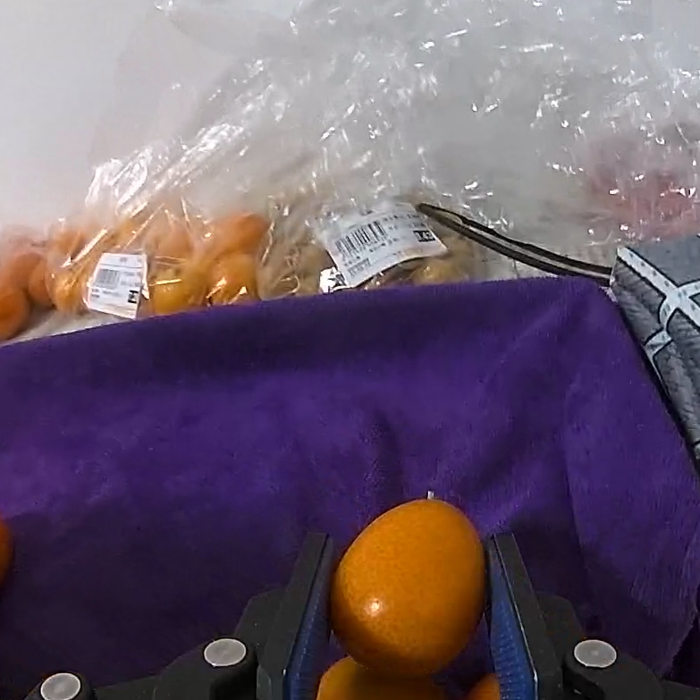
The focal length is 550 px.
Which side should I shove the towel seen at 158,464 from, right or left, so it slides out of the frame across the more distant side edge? left
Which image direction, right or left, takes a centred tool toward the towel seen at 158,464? left
